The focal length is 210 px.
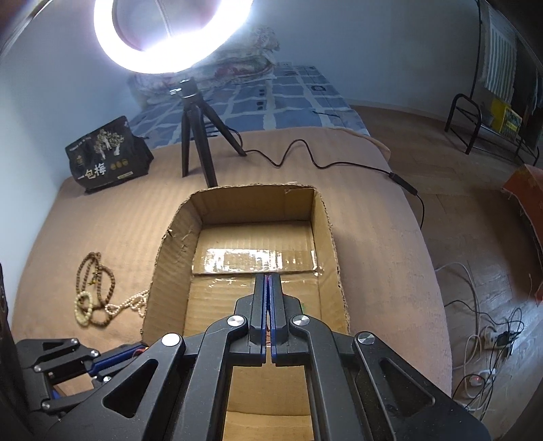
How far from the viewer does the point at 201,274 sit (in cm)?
24.5

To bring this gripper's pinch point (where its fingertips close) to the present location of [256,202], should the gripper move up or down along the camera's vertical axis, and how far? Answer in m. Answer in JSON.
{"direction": "up", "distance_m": 0.065}

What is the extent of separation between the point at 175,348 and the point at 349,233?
10.03 inches

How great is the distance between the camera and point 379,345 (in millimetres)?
58

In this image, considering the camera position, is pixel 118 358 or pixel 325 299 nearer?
pixel 118 358

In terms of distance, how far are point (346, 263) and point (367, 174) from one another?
0.19m

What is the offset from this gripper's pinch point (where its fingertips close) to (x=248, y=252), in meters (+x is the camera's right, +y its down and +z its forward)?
(-0.024, -0.003, 0.127)

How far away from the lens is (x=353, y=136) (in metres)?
0.42

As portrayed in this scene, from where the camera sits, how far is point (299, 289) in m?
0.22

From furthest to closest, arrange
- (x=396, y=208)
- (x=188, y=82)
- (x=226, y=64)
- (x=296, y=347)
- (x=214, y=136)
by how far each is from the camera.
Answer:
1. (x=226, y=64)
2. (x=214, y=136)
3. (x=396, y=208)
4. (x=188, y=82)
5. (x=296, y=347)

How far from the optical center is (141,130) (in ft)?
2.13

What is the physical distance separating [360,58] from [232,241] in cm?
155.9

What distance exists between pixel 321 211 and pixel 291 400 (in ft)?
0.66

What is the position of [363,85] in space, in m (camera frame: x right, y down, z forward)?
(0.715, -1.033, 1.171)

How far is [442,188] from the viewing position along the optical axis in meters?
0.73

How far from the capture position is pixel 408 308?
195 millimetres

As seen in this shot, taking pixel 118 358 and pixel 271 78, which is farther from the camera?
pixel 271 78

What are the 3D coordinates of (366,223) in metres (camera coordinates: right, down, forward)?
(0.141, -0.003, 0.275)

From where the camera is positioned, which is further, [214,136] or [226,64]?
[226,64]

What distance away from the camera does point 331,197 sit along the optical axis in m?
0.31

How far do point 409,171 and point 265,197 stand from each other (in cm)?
92.1

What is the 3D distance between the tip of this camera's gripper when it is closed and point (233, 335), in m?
0.06

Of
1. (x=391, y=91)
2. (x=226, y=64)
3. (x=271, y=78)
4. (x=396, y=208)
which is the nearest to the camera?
(x=396, y=208)

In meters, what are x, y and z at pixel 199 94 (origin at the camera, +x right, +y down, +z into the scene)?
(-0.101, -0.193, 0.252)

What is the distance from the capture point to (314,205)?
0.25 m

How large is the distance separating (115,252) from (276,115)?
52.6cm

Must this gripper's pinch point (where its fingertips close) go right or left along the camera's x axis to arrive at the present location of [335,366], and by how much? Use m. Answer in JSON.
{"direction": "right", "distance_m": 0.020}
